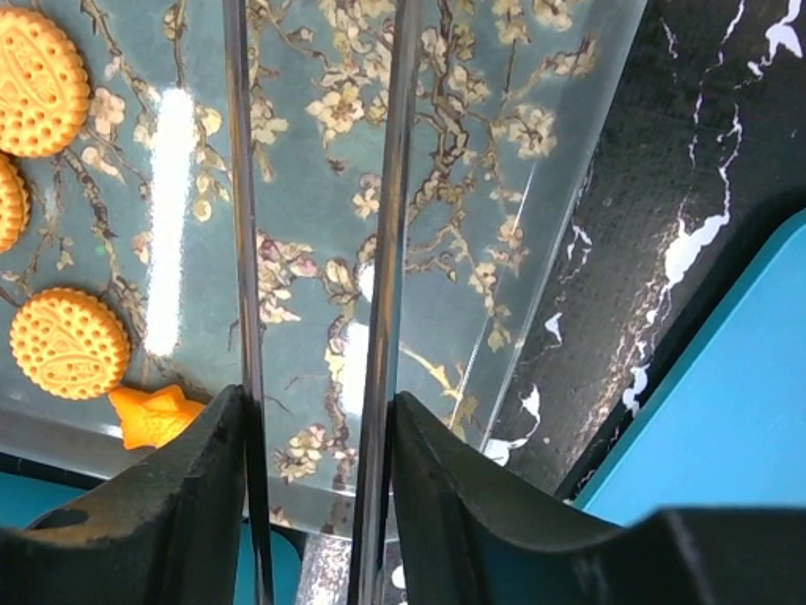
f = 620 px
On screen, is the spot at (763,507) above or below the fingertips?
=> In the image, the spot at (763,507) is below the fingertips.
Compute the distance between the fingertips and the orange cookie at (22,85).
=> Distance is 15.4 cm.
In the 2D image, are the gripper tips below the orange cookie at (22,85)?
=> Yes.
